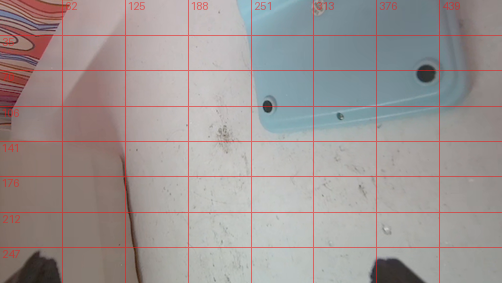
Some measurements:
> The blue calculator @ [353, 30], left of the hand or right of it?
Right
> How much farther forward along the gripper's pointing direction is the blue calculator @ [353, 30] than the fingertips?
Around 11.1 centimeters
